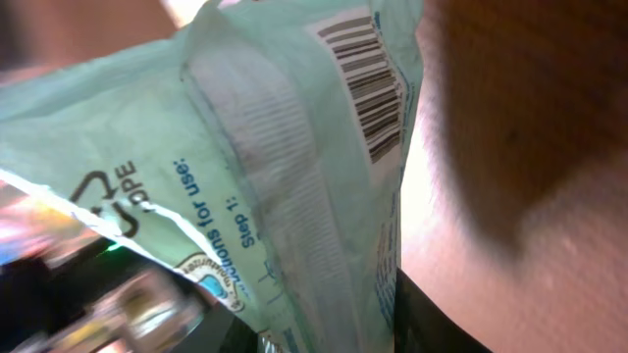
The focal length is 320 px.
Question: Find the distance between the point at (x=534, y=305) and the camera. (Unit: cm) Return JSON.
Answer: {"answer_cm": 11.4}

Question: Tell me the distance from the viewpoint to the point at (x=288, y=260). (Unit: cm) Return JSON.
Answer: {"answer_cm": 6.2}

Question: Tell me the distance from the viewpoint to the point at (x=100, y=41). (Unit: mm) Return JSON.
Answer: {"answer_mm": 265}

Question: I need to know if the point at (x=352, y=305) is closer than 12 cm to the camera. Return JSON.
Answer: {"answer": true}

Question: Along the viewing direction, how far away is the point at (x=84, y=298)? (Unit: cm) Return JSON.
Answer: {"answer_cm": 34.9}

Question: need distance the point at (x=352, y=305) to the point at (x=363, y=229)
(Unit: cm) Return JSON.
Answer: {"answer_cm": 1.6}

